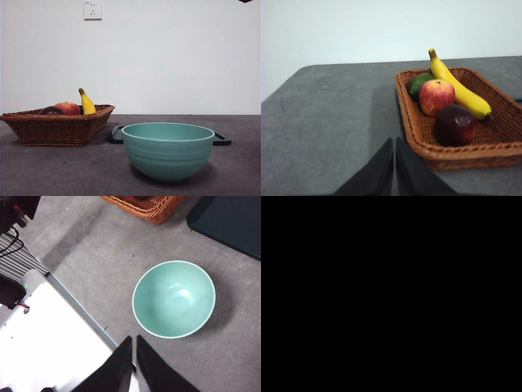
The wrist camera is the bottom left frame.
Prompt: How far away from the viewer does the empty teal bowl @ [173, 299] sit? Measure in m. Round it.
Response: 0.33 m

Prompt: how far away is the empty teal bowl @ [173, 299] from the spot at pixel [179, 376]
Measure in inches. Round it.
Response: 10 in

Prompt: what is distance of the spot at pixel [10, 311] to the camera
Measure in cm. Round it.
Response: 49 cm

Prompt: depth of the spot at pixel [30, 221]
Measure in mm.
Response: 617 mm

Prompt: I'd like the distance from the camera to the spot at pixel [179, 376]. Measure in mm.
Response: 76 mm

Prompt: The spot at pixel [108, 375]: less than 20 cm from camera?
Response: Yes

